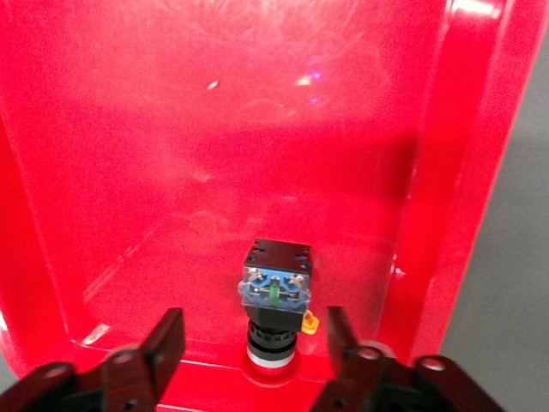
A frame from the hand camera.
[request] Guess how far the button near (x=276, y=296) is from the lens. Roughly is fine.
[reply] about 160 mm
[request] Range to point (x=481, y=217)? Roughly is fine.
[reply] about 138 mm
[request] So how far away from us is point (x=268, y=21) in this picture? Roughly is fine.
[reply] about 143 mm
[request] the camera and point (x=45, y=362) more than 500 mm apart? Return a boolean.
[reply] false
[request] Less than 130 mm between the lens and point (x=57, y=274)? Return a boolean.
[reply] false
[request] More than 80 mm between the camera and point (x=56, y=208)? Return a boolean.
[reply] true
